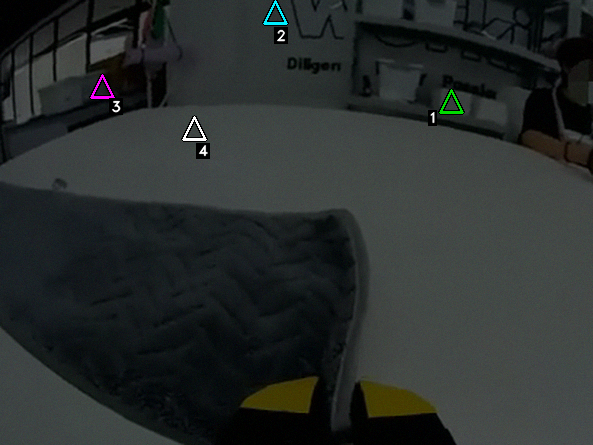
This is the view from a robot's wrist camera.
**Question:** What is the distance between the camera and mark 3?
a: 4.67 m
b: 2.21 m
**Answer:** b: 2.21 m

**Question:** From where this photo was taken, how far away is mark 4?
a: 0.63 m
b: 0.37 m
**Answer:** a: 0.63 m

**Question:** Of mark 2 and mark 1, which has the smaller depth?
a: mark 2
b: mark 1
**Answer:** b: mark 1

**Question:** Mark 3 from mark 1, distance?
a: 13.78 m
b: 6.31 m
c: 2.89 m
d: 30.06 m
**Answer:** c: 2.89 m

